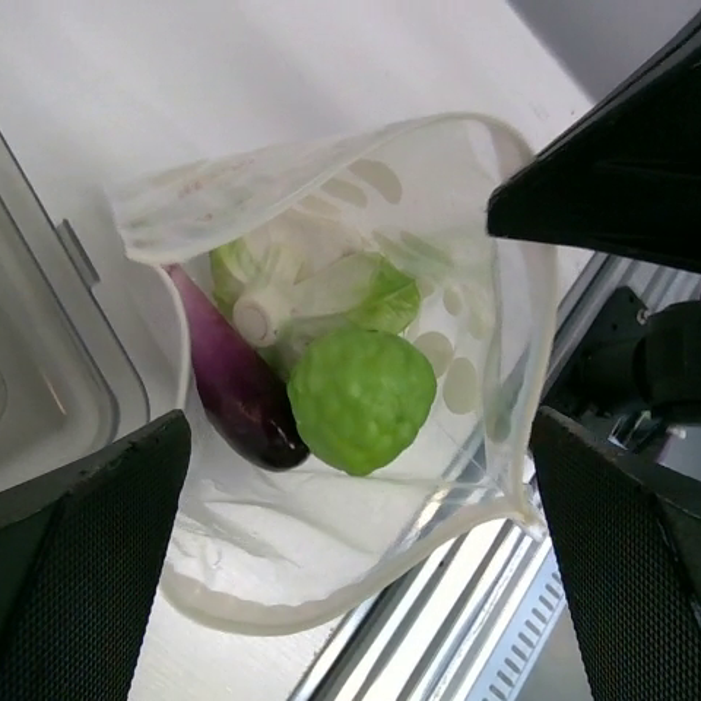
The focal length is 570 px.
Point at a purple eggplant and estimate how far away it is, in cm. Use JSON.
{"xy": [241, 393], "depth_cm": 30.5}
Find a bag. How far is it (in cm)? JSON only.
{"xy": [275, 551], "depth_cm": 38.4}
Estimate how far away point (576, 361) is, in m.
0.509
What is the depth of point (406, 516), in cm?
42.4
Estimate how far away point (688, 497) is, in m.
0.088
